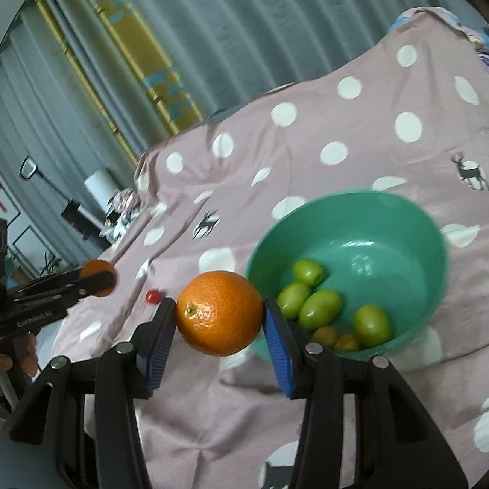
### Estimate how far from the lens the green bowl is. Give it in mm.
234

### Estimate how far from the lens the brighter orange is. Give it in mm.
101

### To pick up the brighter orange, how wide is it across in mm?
42

